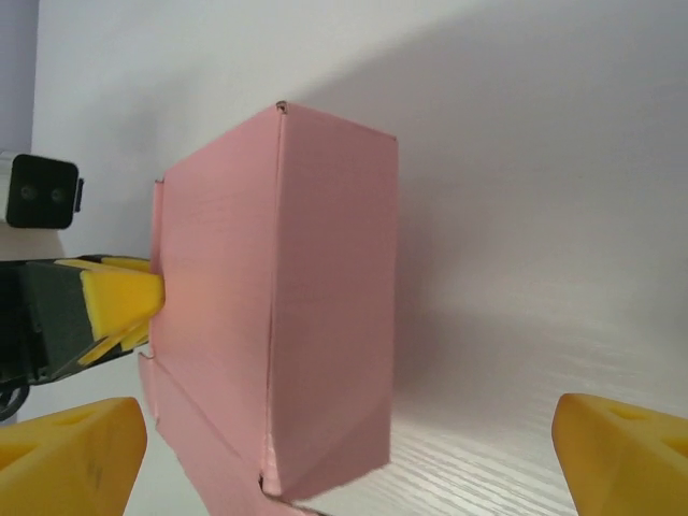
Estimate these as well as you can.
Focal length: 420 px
The range from the camera to the spot at column 621, row 196 is 121 mm.
The distance between the lens and the spot at column 642, row 211 is 117 mm.
Seen from the camera, the spot at column 395, row 423 lies at a depth of 169 mm.
The spot at column 631, row 81 sits 120 mm from the camera.
